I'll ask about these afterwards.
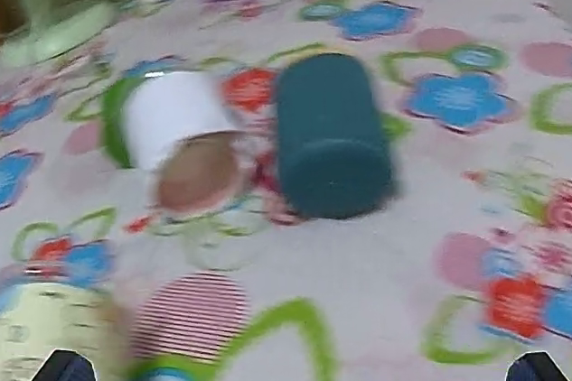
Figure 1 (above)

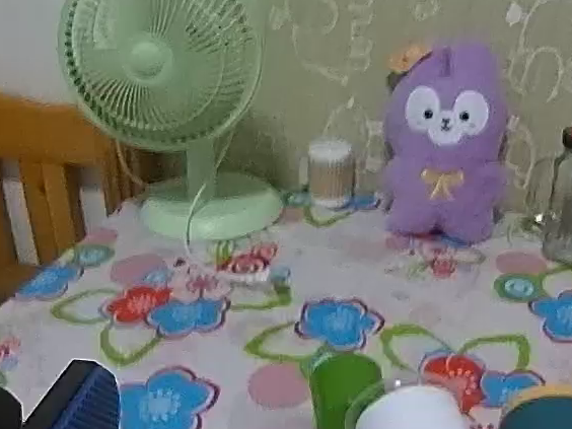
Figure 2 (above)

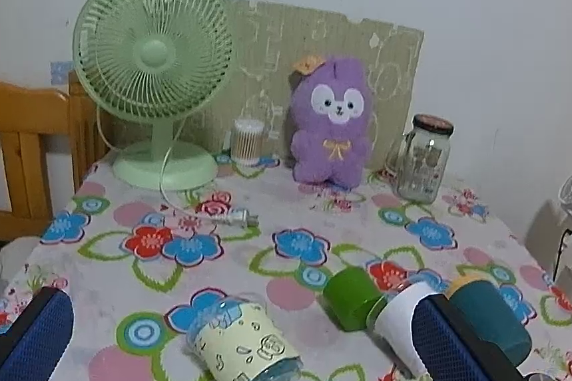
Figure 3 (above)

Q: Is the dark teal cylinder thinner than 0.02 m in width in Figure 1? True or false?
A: false
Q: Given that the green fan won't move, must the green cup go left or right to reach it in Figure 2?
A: left
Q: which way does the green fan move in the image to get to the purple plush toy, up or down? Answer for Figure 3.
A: down
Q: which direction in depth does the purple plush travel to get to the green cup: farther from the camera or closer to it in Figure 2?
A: closer
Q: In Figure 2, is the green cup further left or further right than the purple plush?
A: left
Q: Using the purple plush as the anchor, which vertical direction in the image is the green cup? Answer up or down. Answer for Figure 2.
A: down
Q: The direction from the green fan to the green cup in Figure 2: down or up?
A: down
